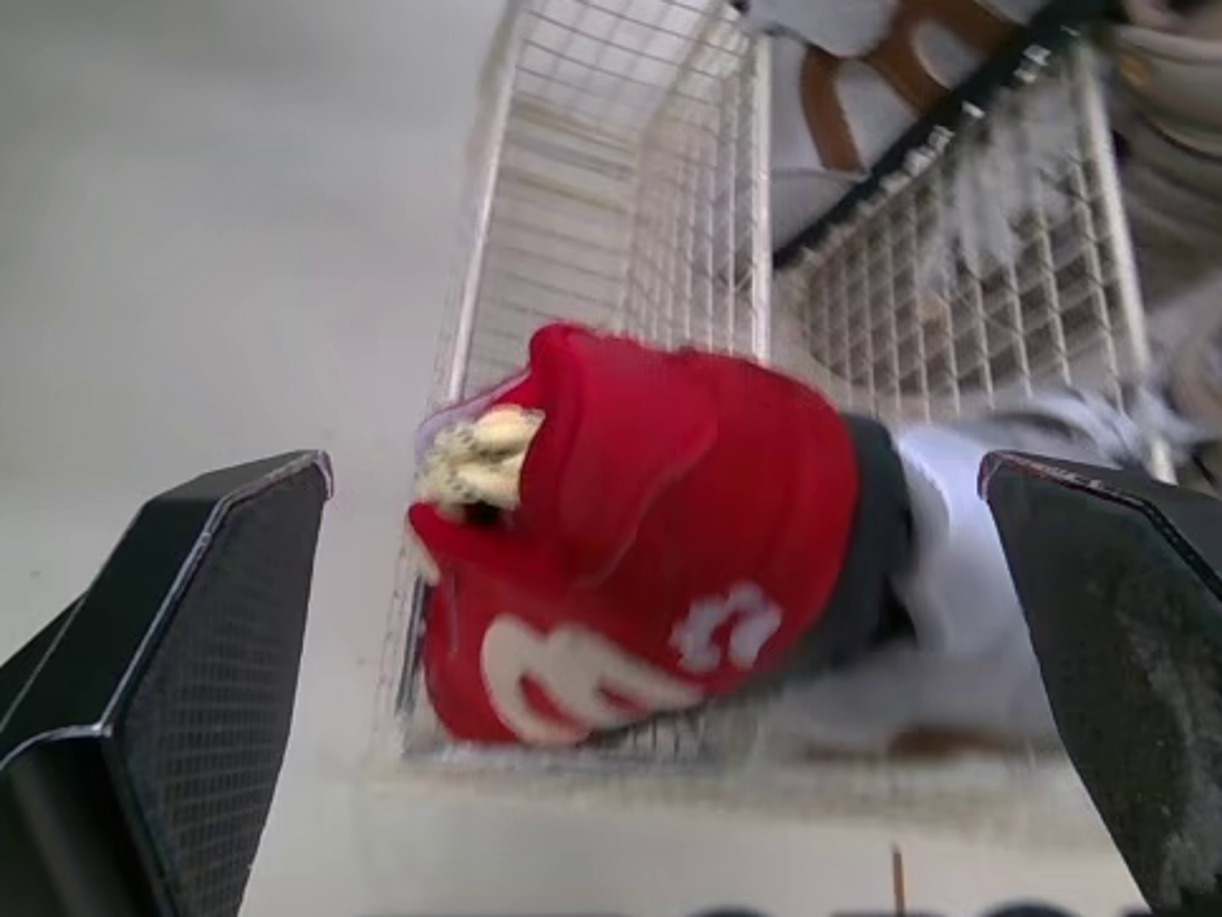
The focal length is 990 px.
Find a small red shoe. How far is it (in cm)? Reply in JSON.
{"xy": [660, 564], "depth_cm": 14.5}
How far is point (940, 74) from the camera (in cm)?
25.0
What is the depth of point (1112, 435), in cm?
19.0
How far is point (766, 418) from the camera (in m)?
0.150
